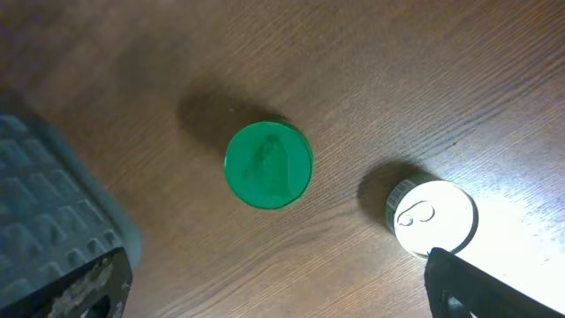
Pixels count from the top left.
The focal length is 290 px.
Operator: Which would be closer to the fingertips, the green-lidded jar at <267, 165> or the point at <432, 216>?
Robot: green-lidded jar
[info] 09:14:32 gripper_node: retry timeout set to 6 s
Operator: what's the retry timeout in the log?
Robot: 6 s
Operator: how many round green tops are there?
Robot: just one
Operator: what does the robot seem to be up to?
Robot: it looks like it's about to pick up one of the small round items on the wooden surface.
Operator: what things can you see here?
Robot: a green round-topped item, a white-topped cylinder, a grey basket-like container, a wooden surface and dark gripper tips
